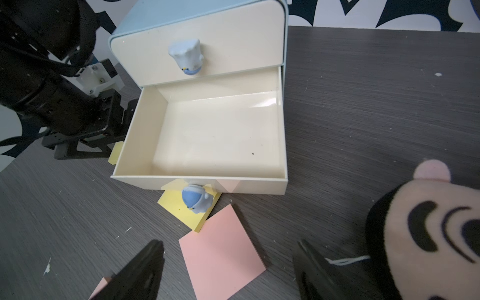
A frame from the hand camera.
- forward reach from the fingertips to the knob at x=195, y=200: 58 mm
- sideways move to the knob at x=195, y=200: Left 34 mm
